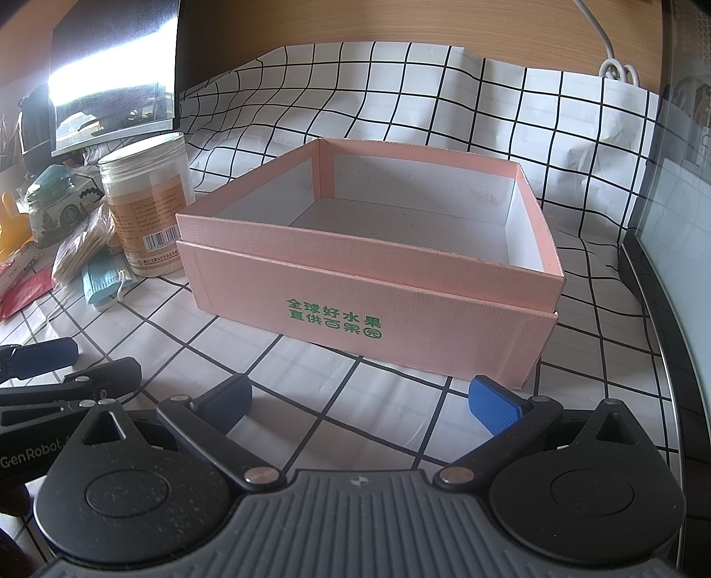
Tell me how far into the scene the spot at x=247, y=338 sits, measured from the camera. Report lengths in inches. approx. 7.1 inches
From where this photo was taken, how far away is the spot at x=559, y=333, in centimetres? approx. 18.2 centimetres
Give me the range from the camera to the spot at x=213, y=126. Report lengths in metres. approx. 0.439 metres
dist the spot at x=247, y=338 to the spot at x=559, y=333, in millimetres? approx. 190 millimetres
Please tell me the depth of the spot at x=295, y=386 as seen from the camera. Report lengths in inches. approx. 6.1 inches
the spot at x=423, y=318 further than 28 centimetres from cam no
